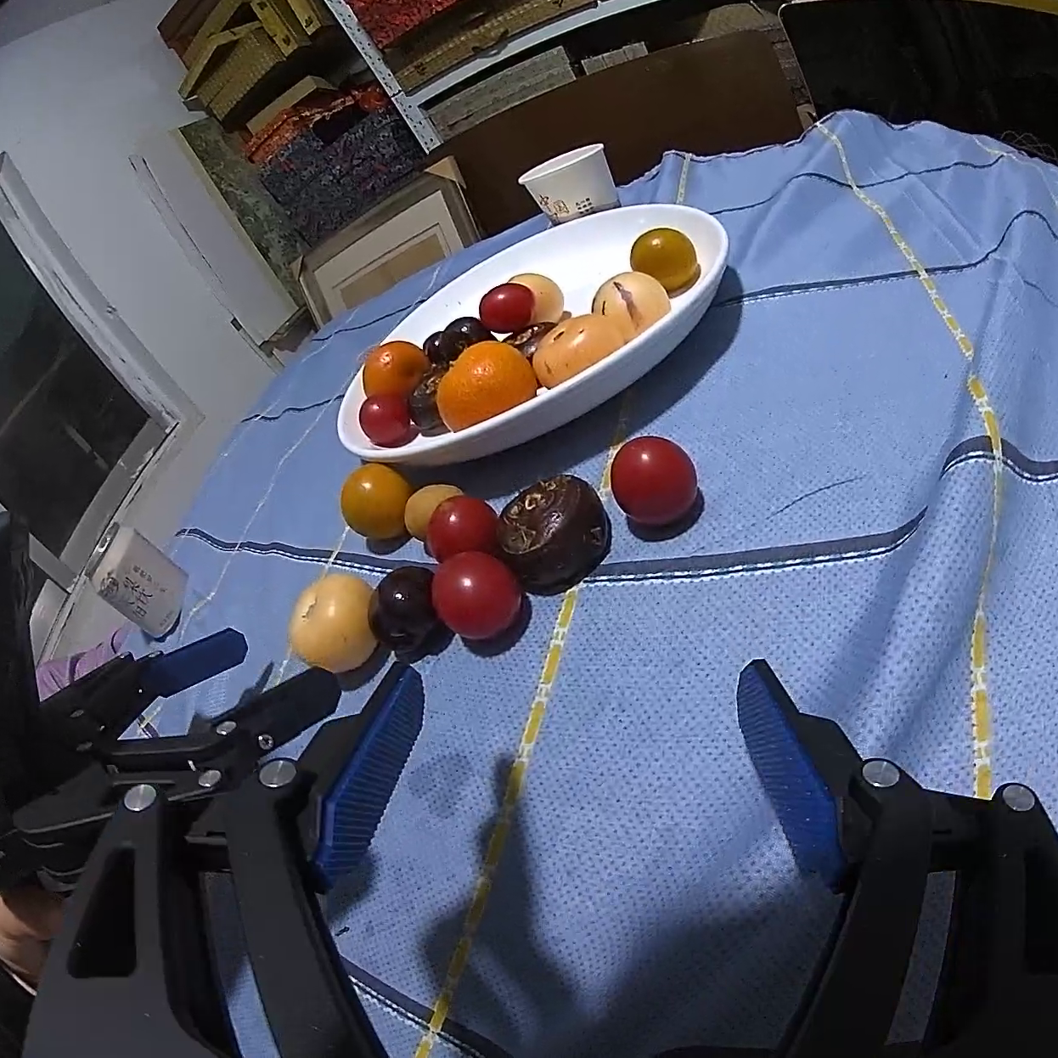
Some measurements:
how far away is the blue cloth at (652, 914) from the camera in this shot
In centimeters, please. 10.5 cm from the camera.
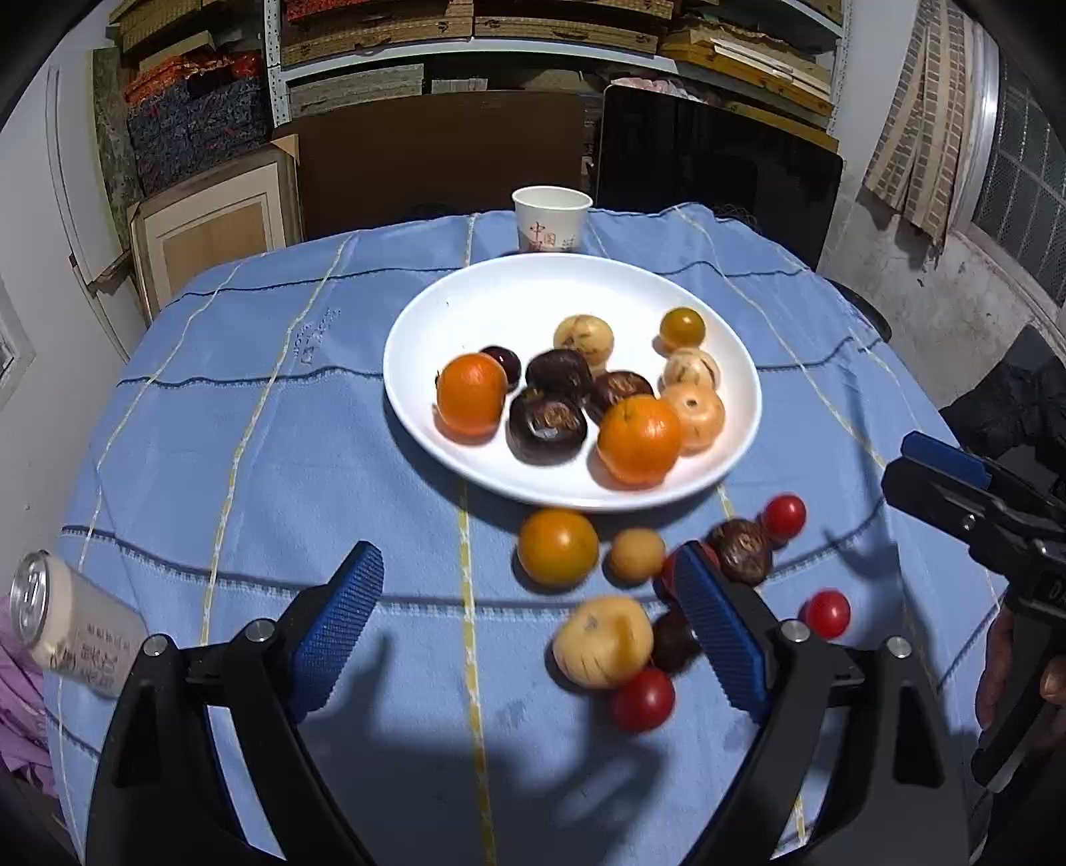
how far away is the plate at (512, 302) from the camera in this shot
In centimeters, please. 33.0 cm from the camera.
